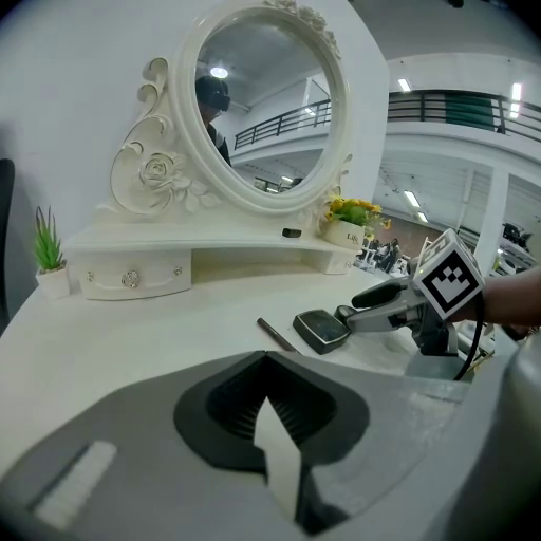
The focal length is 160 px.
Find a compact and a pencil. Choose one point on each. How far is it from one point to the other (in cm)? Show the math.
Compact: pixel (320, 330), depth ≈ 19.8 cm
Pencil: pixel (277, 334), depth ≈ 19.5 cm
Gap across the image ≈ 5.8 cm
Depth gap = 19.8 - 19.5 = 0.3 cm
Total distance = sqrt(gap across the image^2 + depth gap^2) = sqrt(5.8^2 + 0.3^2) = 5.8 cm
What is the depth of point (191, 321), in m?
0.193
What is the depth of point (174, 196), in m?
0.268
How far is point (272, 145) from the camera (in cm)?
392.2
